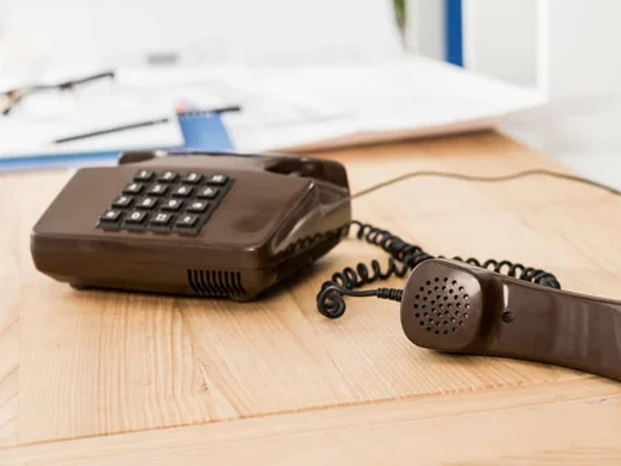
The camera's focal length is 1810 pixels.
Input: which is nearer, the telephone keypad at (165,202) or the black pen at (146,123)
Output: The telephone keypad
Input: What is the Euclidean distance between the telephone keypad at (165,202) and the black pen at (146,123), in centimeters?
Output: 35.2 centimeters
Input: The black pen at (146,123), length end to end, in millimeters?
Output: 152 millimeters
